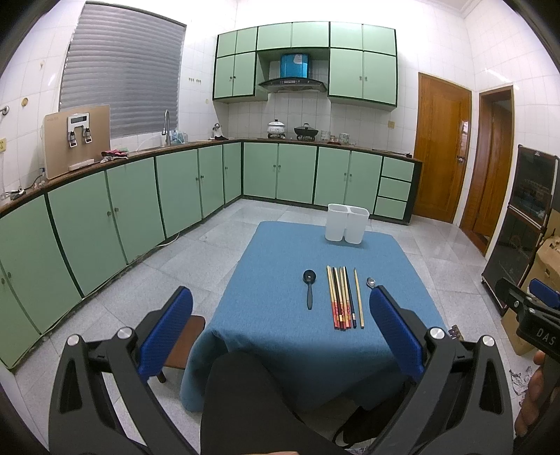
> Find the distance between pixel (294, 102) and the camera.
257.6 centimetres
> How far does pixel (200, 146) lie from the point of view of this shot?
176.7 centimetres
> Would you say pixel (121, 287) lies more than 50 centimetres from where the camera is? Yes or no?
yes
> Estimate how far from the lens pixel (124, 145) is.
145.9 centimetres
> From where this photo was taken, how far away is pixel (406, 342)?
7.1 centimetres
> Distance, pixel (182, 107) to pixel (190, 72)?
49.0 centimetres
